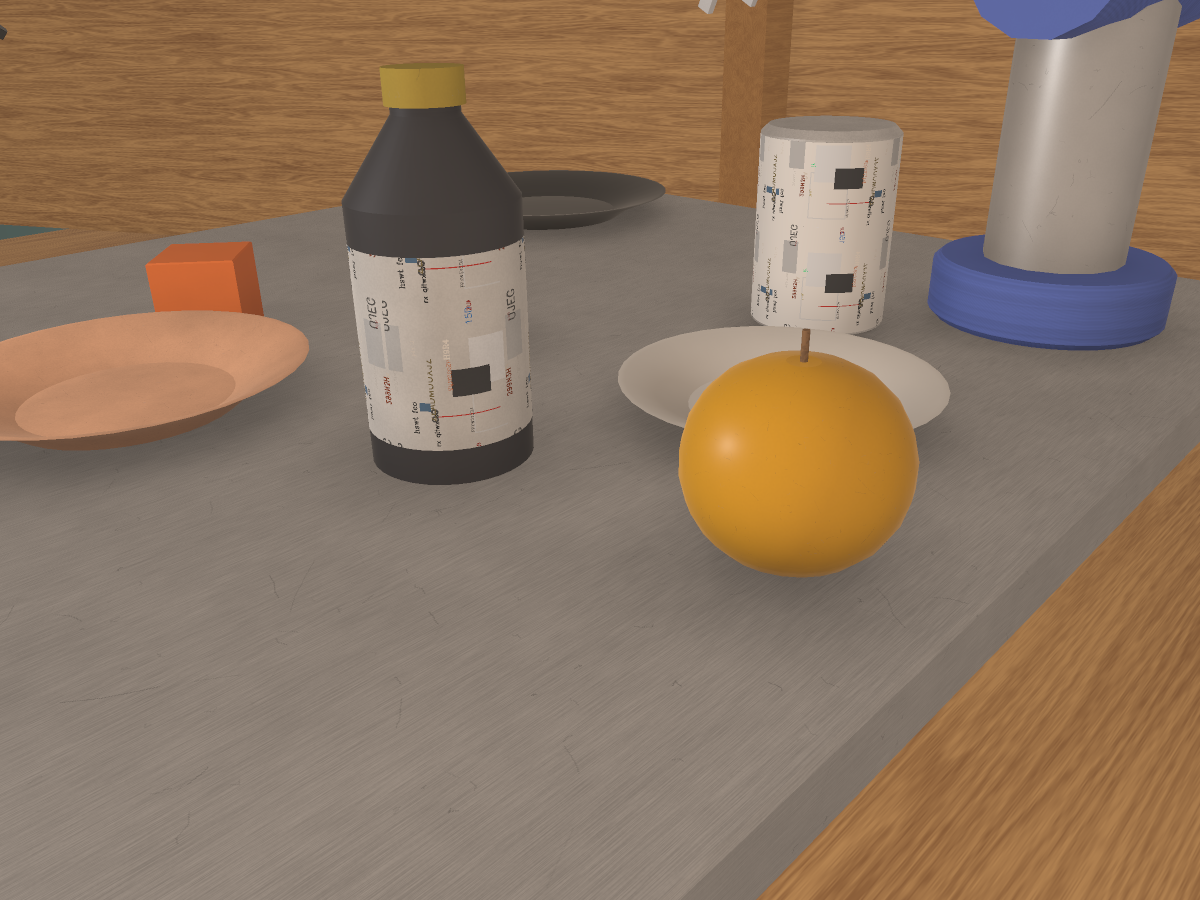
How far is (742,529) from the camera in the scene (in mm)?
295

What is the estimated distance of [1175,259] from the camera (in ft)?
10.92

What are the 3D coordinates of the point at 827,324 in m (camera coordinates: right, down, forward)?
(0.123, -0.068, 0.527)

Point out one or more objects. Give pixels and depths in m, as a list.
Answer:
- can [824, 222]: 0.505 m
- plate [138, 376]: 0.488 m

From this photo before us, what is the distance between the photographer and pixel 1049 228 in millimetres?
517

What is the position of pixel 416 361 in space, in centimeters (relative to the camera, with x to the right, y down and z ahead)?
(-6.8, -3.3, 36.4)

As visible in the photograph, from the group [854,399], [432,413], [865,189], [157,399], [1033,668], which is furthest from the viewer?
[1033,668]

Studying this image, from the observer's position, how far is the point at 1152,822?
4.169 feet

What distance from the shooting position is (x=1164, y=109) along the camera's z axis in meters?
3.16

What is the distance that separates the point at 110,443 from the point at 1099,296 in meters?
0.48

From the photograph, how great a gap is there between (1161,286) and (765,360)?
0.32m

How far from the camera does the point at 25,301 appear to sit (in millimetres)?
625

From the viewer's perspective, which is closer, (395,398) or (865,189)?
(395,398)

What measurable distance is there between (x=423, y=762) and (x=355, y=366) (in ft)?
0.98

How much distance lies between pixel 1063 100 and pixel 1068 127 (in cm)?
1.4

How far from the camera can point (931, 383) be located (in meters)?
0.43

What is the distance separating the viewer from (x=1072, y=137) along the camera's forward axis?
496 mm

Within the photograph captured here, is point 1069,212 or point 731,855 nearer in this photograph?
point 731,855
